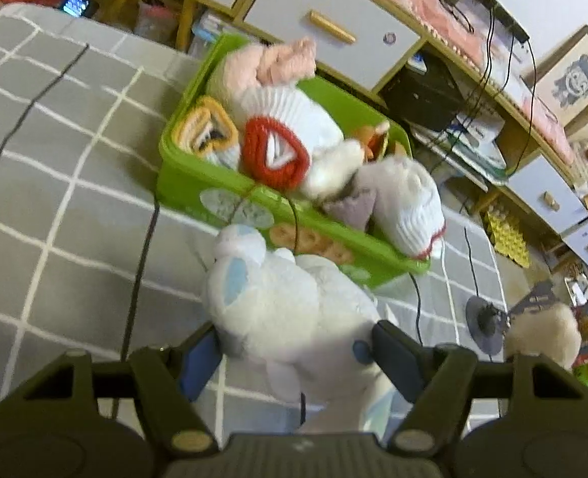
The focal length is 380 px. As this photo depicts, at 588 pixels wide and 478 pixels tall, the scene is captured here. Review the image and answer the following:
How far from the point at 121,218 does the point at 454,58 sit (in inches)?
33.69

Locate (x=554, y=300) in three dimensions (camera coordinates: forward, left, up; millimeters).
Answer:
(375, -315, -74)

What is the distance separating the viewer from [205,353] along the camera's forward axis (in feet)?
0.395

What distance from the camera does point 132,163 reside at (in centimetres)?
28.9

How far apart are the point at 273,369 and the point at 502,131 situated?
1.237m

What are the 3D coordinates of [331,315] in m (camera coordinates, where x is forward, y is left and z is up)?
(0.140, -0.014, -0.029)

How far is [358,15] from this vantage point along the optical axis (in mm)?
734

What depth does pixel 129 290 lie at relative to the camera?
0.240m

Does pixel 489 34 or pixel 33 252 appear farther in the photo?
pixel 489 34

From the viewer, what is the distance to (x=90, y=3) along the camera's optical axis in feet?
2.000

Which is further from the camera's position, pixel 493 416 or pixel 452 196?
pixel 452 196

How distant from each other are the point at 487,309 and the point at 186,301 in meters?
0.399

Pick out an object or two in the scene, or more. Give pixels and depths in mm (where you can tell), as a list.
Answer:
- thin dark cord (297, 231)
- green bin (213, 184): 257 mm
- grey checked cloth (16, 197): 216 mm
- dog (545, 331): 185 mm

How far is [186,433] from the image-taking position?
0.202 ft

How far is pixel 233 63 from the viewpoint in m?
0.328

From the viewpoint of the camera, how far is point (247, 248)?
0.470 ft

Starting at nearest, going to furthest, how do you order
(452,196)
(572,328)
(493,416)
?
(572,328) → (493,416) → (452,196)

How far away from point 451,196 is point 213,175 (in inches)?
48.08
